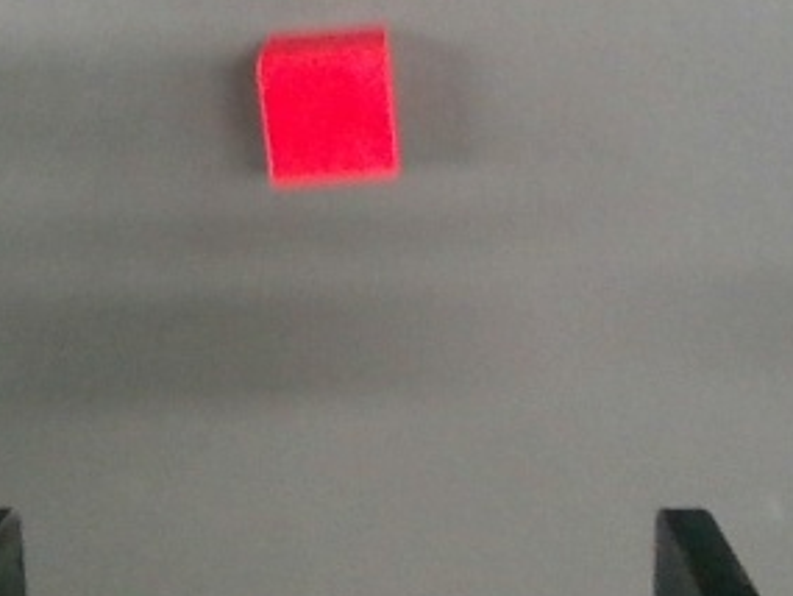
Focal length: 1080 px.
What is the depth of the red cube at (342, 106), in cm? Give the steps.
Physical size ≈ 3.5 cm
Endpoints: (263, 113), (390, 102)
Size in pixels = √((390 − 263)² + (113 − 102)²) = 127 px
Distance from the camera = focal length × physical size / size in pixels = 1080 × 3.5 / 127 = 29.8 cm
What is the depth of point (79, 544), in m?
0.36
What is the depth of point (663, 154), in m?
0.33
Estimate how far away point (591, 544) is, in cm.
36.8
